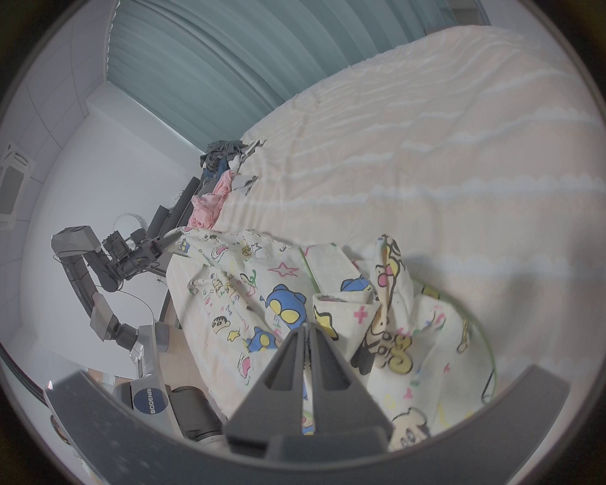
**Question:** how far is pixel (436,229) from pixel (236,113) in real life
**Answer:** 2.078 m

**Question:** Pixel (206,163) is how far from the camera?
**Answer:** 0.764 m

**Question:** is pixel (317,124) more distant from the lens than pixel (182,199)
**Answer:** no

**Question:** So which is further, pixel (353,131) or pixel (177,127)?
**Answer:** pixel (177,127)

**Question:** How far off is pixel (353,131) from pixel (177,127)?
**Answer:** 2.834 m

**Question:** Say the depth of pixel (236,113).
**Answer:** 1.419 m

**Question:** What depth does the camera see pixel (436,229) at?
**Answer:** 0.126 m

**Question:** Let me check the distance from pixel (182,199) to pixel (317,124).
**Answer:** 2.527 m

